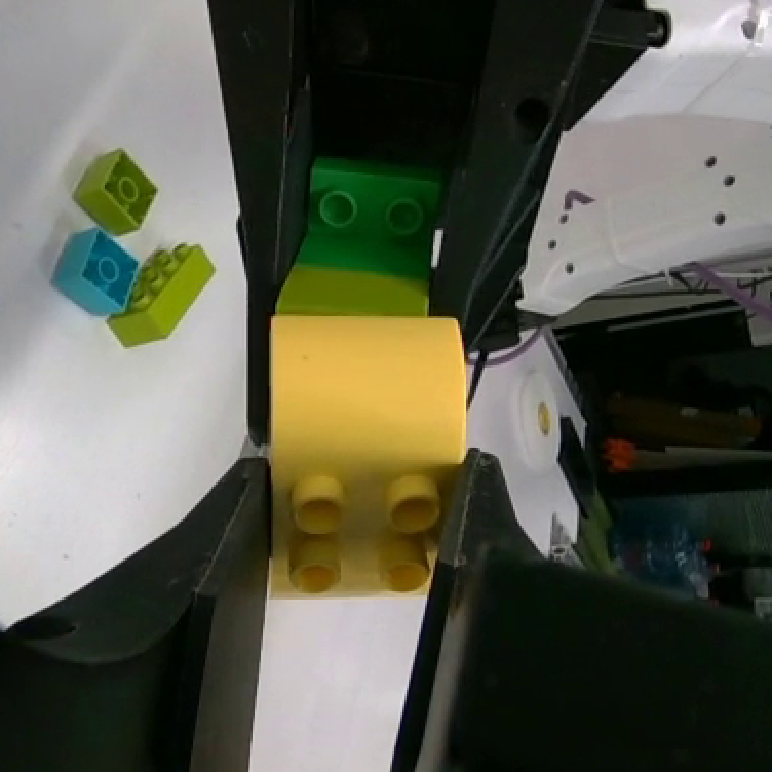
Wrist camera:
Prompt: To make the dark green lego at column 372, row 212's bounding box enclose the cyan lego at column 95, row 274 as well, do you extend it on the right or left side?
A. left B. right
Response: A. left

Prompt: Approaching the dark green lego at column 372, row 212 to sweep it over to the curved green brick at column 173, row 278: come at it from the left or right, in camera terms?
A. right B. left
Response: A. right

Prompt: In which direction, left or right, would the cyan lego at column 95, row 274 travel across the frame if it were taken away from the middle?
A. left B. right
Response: A. left

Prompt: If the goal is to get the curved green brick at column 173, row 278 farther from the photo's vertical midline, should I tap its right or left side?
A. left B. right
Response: B. right

